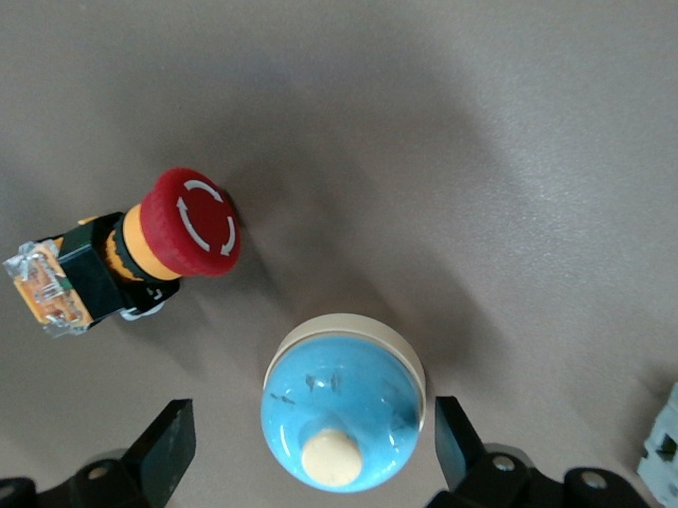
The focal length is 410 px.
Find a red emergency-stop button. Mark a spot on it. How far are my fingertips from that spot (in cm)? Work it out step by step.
Where the fingertips would meet: pixel (314, 404), depth ≈ 16.4 cm
Red emergency-stop button: pixel (186, 216), depth ≈ 12.8 cm
Ahead = object depth - fingertip depth = 12.8 - 16.4 = -3.6 cm
Right of the fingertips ≈ -3.7 cm
Down from the fingertips ≈ -7.2 cm
Total distance = √(ahead² + right² + down²) = √((-3.6)² + (-3.7)² + (-7.2)²) = 8.9 cm
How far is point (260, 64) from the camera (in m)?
0.138
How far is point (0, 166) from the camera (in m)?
0.163
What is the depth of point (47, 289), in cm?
14.4
